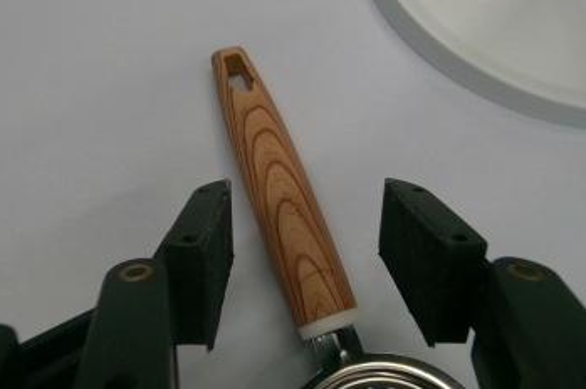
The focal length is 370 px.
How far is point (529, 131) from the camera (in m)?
0.20
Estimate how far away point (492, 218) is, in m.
0.17
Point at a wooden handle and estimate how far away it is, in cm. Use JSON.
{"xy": [284, 202], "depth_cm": 15.0}
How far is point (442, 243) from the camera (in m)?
0.07
